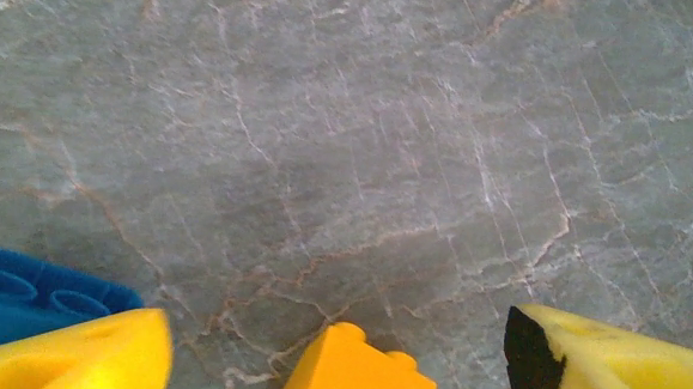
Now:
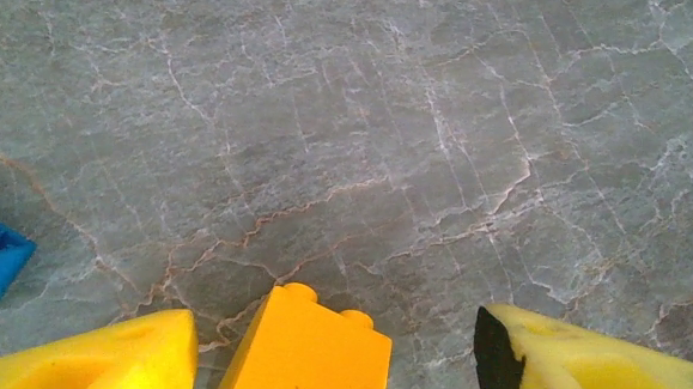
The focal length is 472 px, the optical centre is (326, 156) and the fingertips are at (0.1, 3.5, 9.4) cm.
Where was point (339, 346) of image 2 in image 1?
[389, 388]
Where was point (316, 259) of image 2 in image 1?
[365, 300]
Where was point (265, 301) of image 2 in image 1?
[318, 339]
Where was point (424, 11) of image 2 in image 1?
[476, 71]
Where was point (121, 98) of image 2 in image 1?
[193, 138]
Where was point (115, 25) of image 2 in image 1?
[192, 70]
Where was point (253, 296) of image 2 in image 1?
[303, 332]
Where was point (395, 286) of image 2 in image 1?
[437, 330]
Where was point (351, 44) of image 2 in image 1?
[407, 99]
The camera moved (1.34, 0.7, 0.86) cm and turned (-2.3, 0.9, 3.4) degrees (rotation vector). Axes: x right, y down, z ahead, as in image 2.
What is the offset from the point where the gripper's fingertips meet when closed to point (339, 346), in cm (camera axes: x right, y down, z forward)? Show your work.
Same point in image 1: (389, 388)
Lens distortion: small
Corrected for the turn = (389, 388) rotated by (2.3, -0.9, -3.4) degrees = (393, 361)
Shift in x = 393 - 339 = 54 px
Pixels from centre = 393 - 326 = 67 px
Depth = (focal length * move right - pixels from centre * move ahead) / shift = (472 * 1.34 - 67 * 0.86) / 54 = (632.48 - 57.62) / 54 = 574.86 / 54 = 10.6 cm
Right of the camera = (x - centre x) * depth / focal length = (339 - 326) * 10.6 / 472 = 0.3 cm
Down from the camera = (y - centre y) * depth / focal length = (346 - 156) * 10.6 / 472 = 4.3 cm
From the fingertips = (right, down, depth) - fingertips = (0.3, 4.3, 10.6) - (0.1, 3.5, 9.4) = (0.2, 0.8, 1.2) cm
Would closing now pinch that exact spot? maybe
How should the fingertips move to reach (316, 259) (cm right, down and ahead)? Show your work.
Same point in image 1: (365, 300)
Lens distortion: small
Corrected for the turn = (365, 300) rotated by (2.3, -0.9, -3.4) degrees = (365, 277)
Shift in x = 365 - 316 = 49 px
Pixels from centre = 365 - 326 = 39 px
Depth = (focal length * move right - pixels from centre * move ahead) / shift = (472 * 1.34 - 39 * 0.86) / 49 = (632.48 - 33.54) / 49 = 598.94 / 49 = 12.2 cm
Right of the camera = (x - centre x) * depth / focal length = (316 - 326) * 12.2 / 472 = -0.3 cm
Down from the camera = (y - centre y) * depth / focal length = (259 - 156) * 12.2 / 472 = 2.7 cm
From the fingertips = (right, down, depth) - fingertips = (-0.3, 2.7, 12.2) - (0.1, 3.5, 9.4) = (-0.4, -0.8, 2.8) cm
Would closing now pinch that exact spot? no
